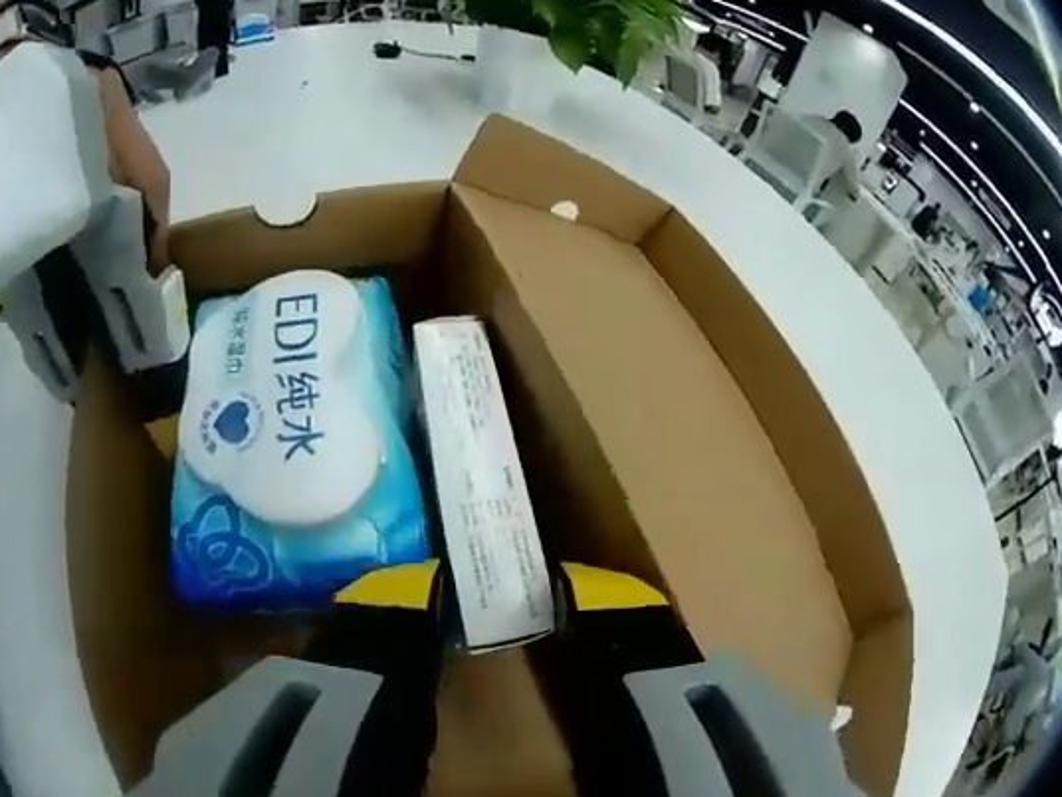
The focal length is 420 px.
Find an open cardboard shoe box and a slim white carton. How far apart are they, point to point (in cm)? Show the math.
Open cardboard shoe box: pixel (694, 413), depth ~ 15.3 cm
Slim white carton: pixel (476, 472), depth ~ 11.8 cm
Difference in the image plane ~ 8.8 cm
Depth difference = 15.3 - 11.8 = 3.5 cm
Total distance = sqrt(difference in the image plane**2 + depth difference**2) = sqrt(8.8**2 + 3.5**2) = 9.5 cm
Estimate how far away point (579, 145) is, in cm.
47.5
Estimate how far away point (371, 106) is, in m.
0.46
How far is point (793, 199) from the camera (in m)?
1.64
